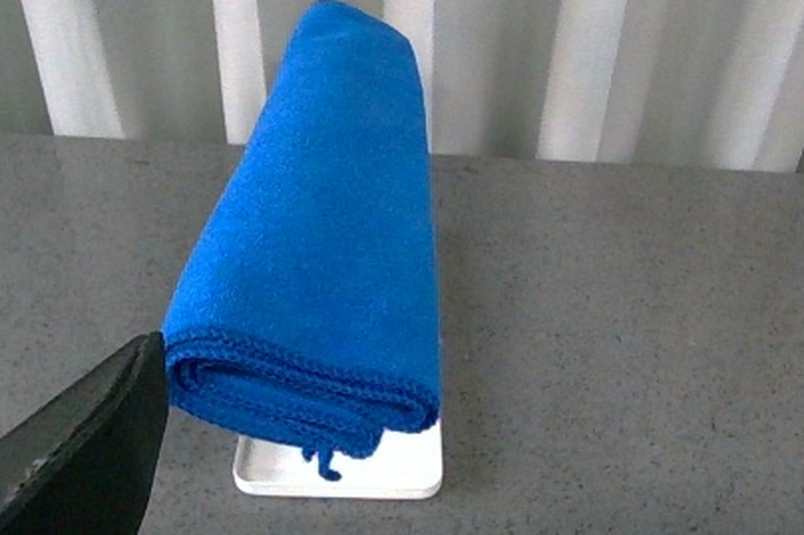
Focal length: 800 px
Question: To grasp the blue towel at (303, 313), what opening width is needed (centimetres)?
Answer: 10.5cm.

Question: I want to know how far the blue towel at (303, 313) is from the camera. [centimetres]
Answer: 29.9cm.

